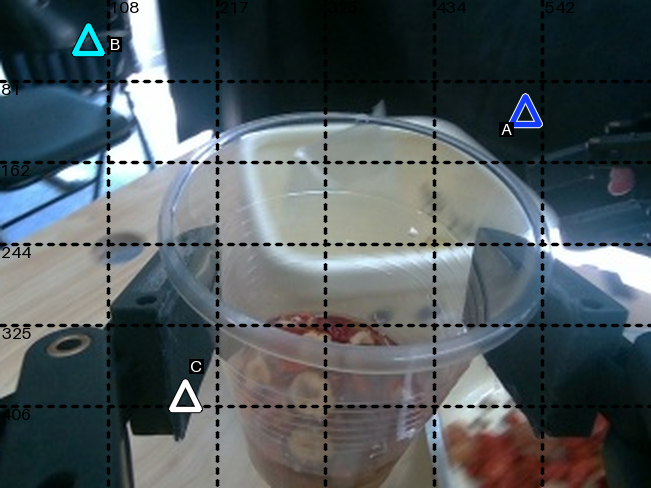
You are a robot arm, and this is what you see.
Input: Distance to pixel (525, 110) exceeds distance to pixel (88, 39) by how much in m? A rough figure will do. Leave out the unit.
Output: 0.31
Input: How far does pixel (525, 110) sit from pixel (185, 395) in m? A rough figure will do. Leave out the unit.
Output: 1.25
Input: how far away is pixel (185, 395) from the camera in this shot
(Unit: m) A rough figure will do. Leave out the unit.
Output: 0.08
